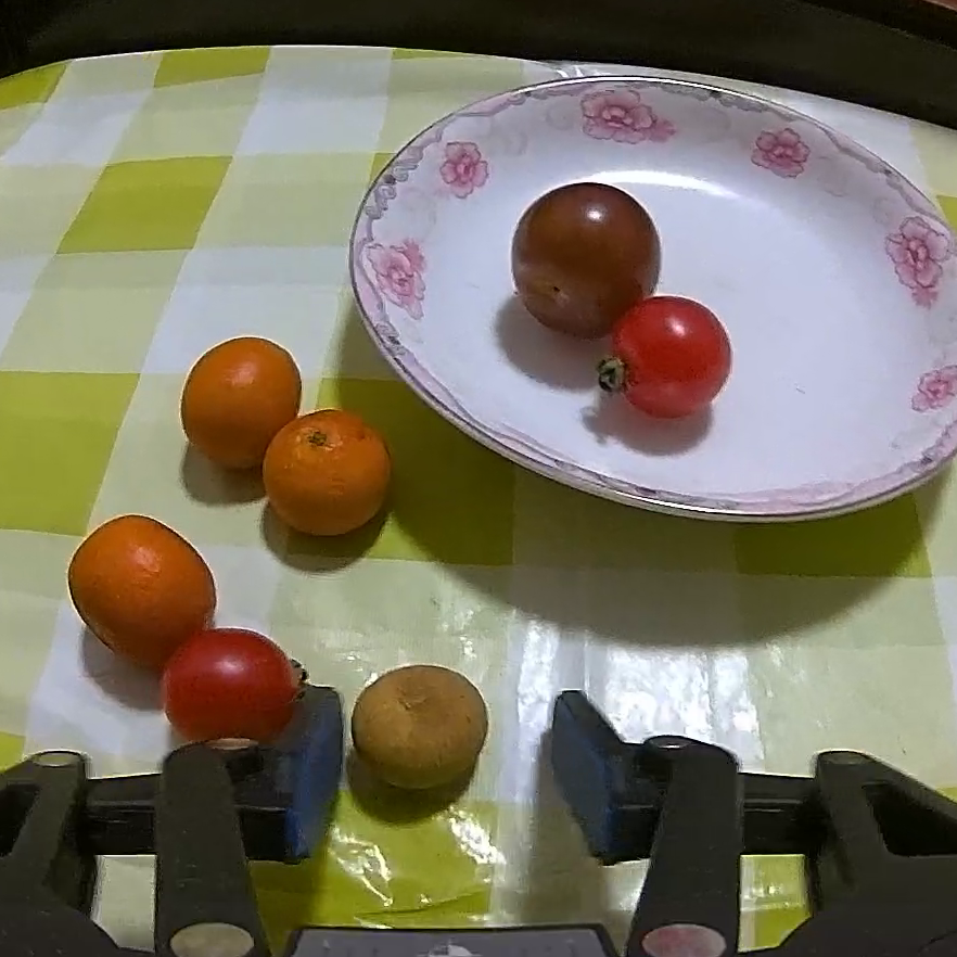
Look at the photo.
Which thirds line could the red cherry tomato at pixel <668, 362> reach without crossing the centre of the frame: left or right? Format: JSON
Answer: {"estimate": "right"}
To widen the gap between the small brown round fruit at pixel <422, 715> and the red cherry tomato at pixel <668, 362>, which way in the picture should the small brown round fruit at pixel <422, 715> be slid, left or right? Format: JSON
Answer: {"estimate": "left"}
Pushing it away from the image centre, which direction does the white plate at pixel <850, 298> go: left or right? Format: JSON
Answer: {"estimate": "right"}
If you scatter-plot the objects' pixel coordinates on matplotlib's default y-up axes without inverting them, which of the small brown round fruit at pixel <422, 715> or the red cherry tomato at pixel <668, 362> is plotted lower? Format: JSON
Answer: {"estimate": "the red cherry tomato"}
Plotting raw top-origin pixel (x, y) centers on a standard y-up chart, which point sits nearer the chart's top, the small brown round fruit at pixel <422, 715> or the red cherry tomato at pixel <668, 362>? Format: JSON
Answer: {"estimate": "the small brown round fruit"}
